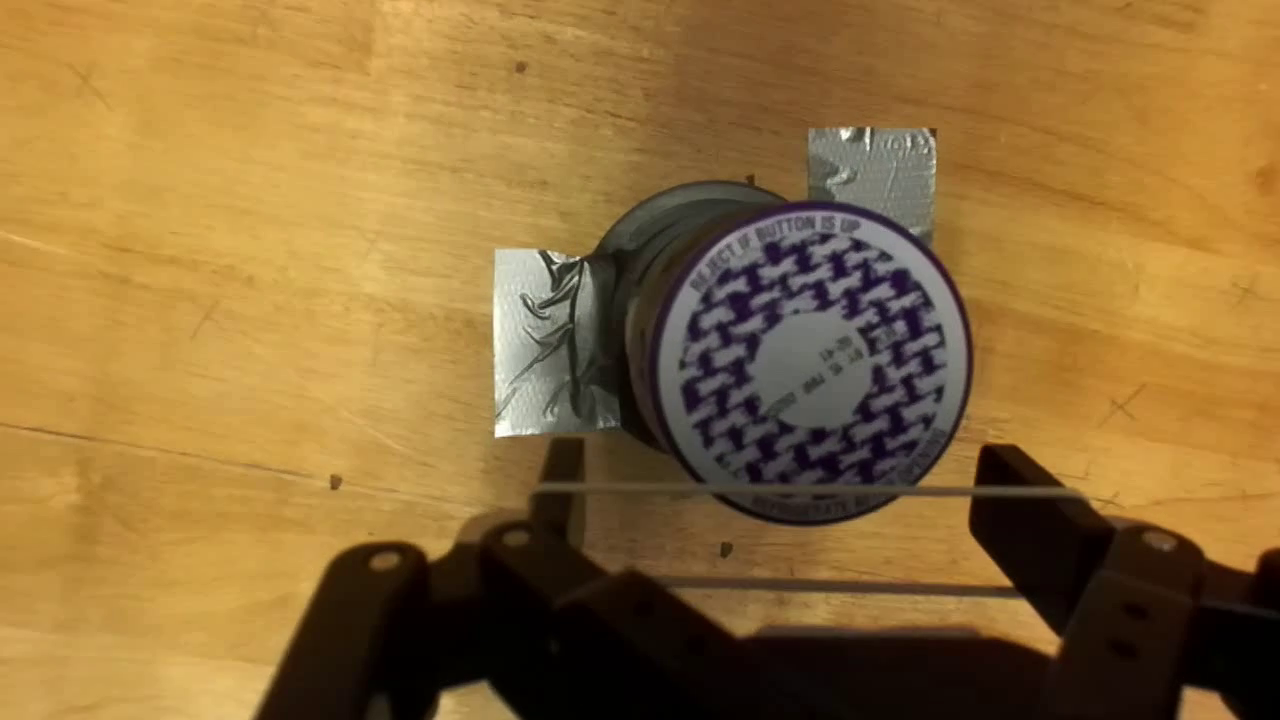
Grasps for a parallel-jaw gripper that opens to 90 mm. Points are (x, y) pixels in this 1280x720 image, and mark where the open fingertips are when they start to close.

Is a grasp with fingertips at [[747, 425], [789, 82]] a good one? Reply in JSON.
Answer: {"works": false, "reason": "finger_hits_object"}

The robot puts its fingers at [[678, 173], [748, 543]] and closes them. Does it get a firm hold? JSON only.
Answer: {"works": true}

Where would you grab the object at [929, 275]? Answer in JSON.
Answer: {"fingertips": [[699, 523], [860, 178]]}

